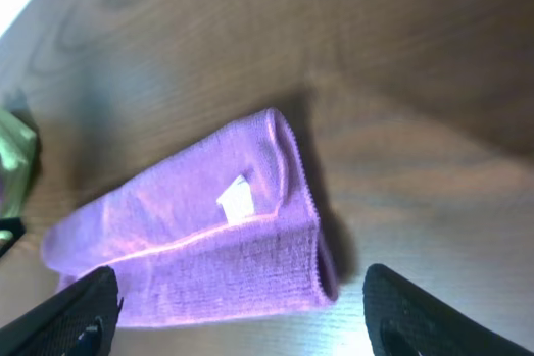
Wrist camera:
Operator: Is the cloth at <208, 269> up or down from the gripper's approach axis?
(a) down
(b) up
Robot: (a)
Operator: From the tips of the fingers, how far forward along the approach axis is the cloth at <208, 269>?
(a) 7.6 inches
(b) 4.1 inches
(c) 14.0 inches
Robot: (b)
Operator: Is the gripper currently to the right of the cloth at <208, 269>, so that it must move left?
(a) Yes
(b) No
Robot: (a)
